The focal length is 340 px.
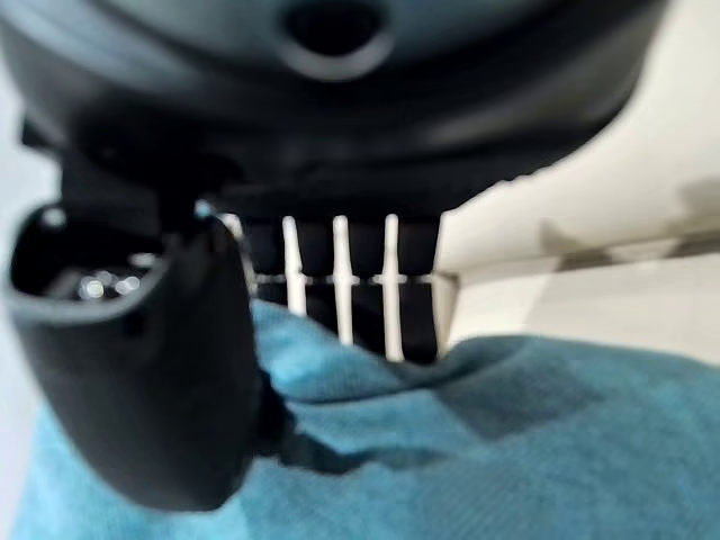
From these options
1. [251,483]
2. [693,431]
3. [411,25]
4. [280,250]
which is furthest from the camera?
[280,250]

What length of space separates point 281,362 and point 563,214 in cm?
32.8

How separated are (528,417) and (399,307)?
0.198 ft

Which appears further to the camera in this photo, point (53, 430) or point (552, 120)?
point (53, 430)

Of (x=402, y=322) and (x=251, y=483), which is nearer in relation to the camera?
(x=251, y=483)

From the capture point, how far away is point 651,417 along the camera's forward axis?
2.88 inches

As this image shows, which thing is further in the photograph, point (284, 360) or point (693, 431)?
point (284, 360)

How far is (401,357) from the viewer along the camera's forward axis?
0.13 meters

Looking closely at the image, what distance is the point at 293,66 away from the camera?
46 millimetres

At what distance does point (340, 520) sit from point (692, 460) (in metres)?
0.07

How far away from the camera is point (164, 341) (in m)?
0.06

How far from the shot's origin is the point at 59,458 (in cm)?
8.3

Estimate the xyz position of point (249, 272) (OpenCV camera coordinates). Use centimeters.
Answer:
(-3.2, -0.3, 9.7)

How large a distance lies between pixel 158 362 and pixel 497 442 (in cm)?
7.4

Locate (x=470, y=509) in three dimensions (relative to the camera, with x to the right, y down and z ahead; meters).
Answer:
(0.021, 0.043, 0.064)

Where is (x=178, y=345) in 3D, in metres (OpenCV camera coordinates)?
(-0.035, 0.012, 0.065)

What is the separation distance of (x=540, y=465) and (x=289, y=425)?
0.06 meters

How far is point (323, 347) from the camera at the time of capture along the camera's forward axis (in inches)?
4.05

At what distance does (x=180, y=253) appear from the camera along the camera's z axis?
2.46 inches

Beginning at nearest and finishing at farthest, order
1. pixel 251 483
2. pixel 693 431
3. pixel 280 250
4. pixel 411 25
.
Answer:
pixel 411 25, pixel 693 431, pixel 251 483, pixel 280 250

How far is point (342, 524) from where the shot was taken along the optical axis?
0.07 m

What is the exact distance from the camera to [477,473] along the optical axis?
0.07 m

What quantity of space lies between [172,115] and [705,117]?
12.18 inches
